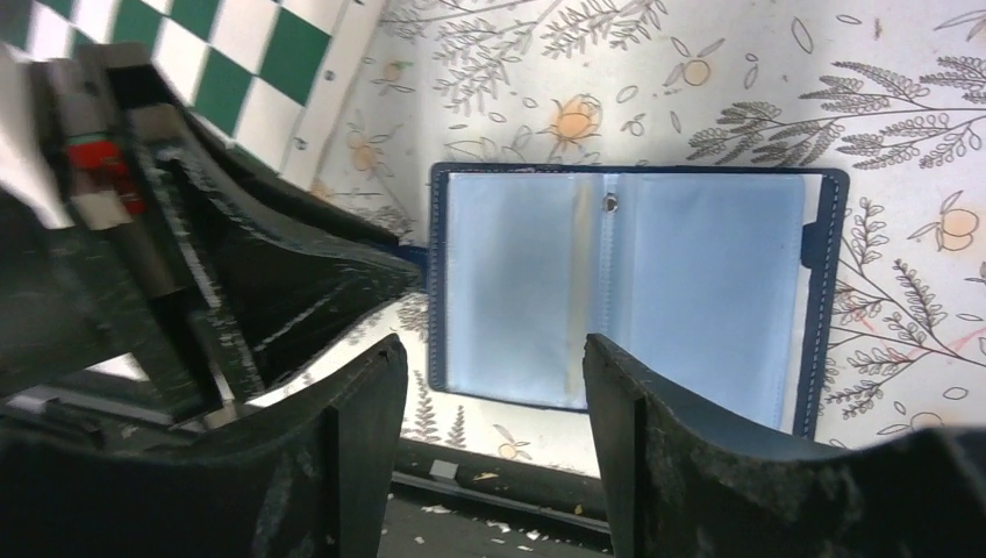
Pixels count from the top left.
- Would the hand remain short of the card holder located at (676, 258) following a 100 millimetres forward move along its axis? (Y/N)
- N
- Looking at the image, does the card holder sit to the right of the end effector? (Y/N)
- Y
